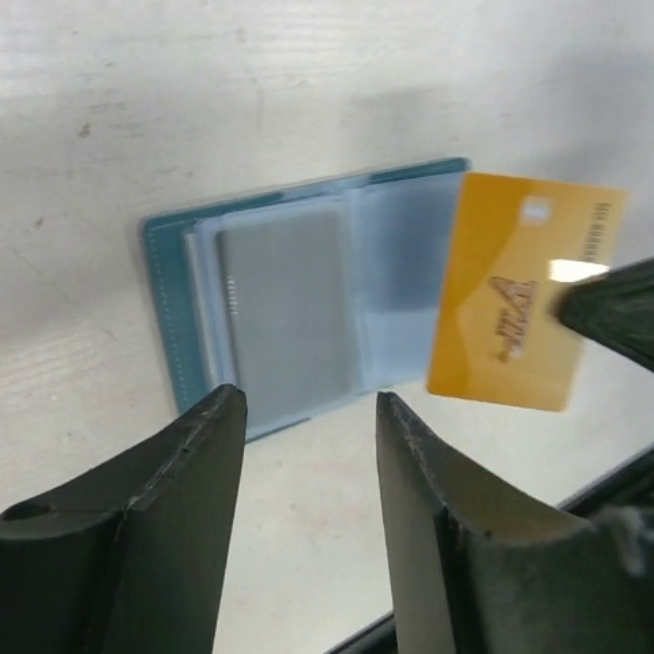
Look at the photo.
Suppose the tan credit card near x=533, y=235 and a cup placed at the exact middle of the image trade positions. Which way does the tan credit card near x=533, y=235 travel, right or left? Left
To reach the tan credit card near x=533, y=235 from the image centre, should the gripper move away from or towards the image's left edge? Away from
